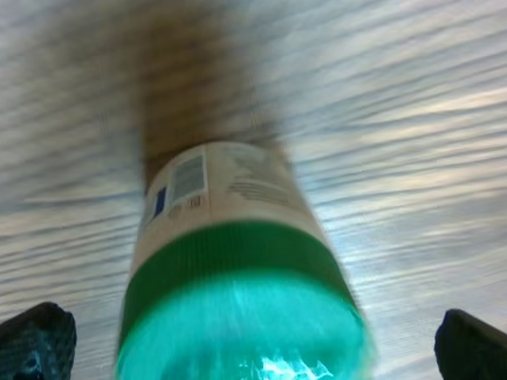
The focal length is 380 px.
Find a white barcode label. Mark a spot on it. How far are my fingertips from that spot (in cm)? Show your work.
Where the fingertips would meet: at (247, 327), depth ≈ 9.5 cm
White barcode label: at (187, 174), depth ≈ 13.4 cm
Ahead = object depth - fingertip depth = 13.4 - 9.5 = 3.9 cm
Right of the fingertips ≈ -2.1 cm
Down from the fingertips ≈ -4.0 cm
Straight-line distance = √(ahead² + right² + down²) = √(3.9² + (-2.1)² + (-4.0)²) = 6.0 cm
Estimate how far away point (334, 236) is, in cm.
18.9
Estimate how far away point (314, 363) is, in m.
0.091
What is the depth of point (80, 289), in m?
0.183
